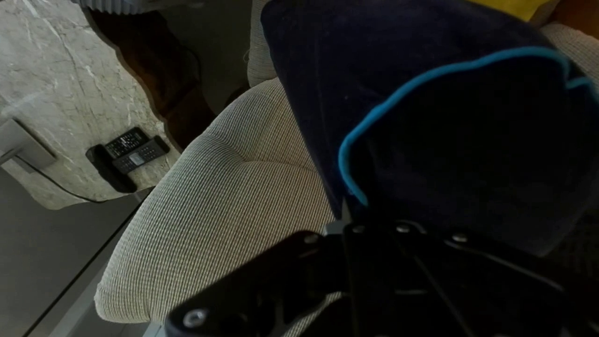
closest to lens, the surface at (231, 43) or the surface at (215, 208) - the surface at (215, 208)
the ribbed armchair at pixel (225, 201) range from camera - 54.3 centimeters
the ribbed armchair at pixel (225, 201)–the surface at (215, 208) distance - 1.9 centimeters
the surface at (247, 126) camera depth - 63.2 centimeters
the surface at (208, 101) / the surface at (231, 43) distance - 24.5 centimeters
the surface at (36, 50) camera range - 80.9 centimeters
